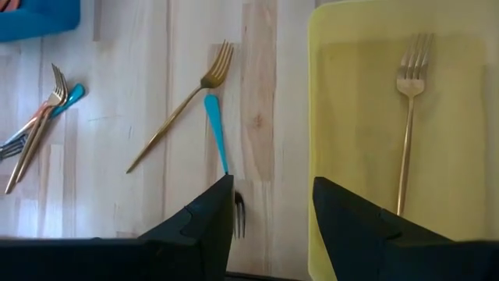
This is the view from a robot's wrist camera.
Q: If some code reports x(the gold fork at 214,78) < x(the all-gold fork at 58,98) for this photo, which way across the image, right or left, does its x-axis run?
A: left
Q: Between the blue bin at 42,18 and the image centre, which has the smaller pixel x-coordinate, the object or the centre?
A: the object
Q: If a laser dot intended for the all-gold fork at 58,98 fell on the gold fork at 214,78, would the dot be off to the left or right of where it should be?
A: right
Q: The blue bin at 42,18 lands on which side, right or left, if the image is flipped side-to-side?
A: right
